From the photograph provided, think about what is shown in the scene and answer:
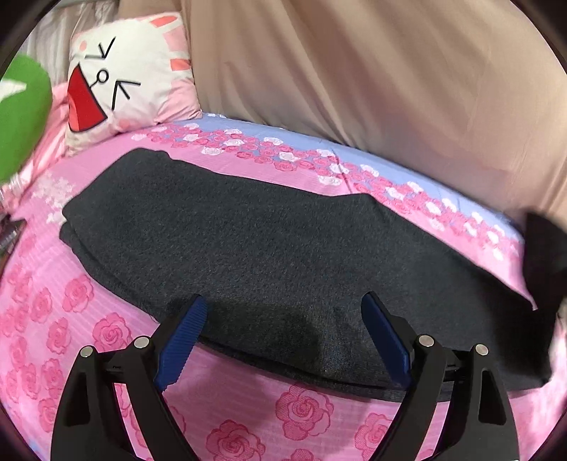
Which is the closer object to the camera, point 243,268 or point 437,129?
point 243,268

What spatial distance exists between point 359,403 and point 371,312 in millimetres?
73

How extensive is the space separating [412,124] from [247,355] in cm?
45.2

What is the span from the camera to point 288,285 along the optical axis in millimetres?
154

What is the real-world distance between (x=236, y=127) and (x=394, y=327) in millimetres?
482

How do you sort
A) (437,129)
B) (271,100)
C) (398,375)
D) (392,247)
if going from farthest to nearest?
1. (271,100)
2. (437,129)
3. (392,247)
4. (398,375)

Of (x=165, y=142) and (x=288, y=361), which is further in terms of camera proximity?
(x=165, y=142)

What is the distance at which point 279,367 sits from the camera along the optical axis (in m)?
0.114

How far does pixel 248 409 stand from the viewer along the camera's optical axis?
98mm

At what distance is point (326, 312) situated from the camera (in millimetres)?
144

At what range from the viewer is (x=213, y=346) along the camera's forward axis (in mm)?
120

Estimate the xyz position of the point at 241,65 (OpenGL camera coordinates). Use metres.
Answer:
(-0.096, 0.380, -0.366)

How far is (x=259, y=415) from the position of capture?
0.097 m

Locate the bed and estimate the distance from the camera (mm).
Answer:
[301, 411], 102 mm

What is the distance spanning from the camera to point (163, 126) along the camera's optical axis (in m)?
0.401

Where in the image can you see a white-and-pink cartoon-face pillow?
(131, 77)

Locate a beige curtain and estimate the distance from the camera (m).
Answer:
(372,77), 0.292 m

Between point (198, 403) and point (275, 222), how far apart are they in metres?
0.155

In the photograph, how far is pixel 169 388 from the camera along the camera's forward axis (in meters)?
0.095

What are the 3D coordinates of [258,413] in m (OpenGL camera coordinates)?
(-0.016, -0.104, -0.097)
